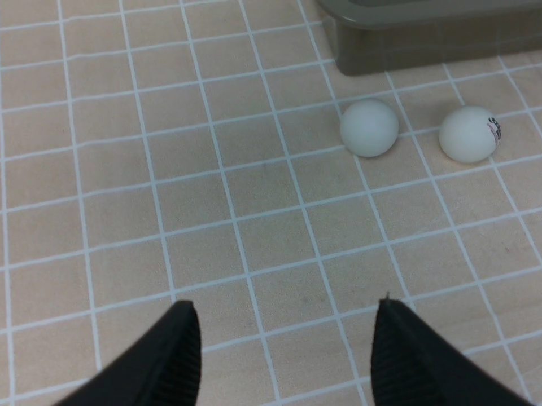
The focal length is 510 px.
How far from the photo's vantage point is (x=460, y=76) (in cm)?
40.0

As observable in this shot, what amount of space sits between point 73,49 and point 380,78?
0.771 feet

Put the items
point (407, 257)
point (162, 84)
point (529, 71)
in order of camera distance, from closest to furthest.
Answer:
point (407, 257) → point (162, 84) → point (529, 71)

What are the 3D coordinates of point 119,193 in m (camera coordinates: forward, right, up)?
(0.340, -0.100, 0.007)

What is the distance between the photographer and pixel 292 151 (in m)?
0.362

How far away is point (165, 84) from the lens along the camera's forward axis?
38.1 cm

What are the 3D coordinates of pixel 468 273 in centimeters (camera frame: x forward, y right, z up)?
(32.9, 12.8, -4.6)

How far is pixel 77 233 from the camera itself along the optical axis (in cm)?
32.6

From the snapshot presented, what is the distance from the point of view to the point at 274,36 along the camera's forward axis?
0.409 m

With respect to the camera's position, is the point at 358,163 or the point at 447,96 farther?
the point at 447,96

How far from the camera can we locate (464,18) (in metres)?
0.313

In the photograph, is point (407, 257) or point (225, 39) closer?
point (407, 257)

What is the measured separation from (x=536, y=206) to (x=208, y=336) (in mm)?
240

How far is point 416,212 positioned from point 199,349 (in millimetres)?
261

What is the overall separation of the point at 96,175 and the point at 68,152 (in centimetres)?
2.7

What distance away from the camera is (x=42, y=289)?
0.310 m

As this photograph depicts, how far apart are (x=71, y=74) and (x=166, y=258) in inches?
6.45

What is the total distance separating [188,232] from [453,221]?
177mm

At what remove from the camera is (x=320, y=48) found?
1.329 feet

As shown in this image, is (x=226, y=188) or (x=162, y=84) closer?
(x=226, y=188)

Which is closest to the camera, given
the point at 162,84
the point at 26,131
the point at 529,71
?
the point at 26,131

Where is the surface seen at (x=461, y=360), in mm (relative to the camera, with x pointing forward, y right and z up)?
(87, 33, -27)

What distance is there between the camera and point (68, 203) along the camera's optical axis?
1.100ft
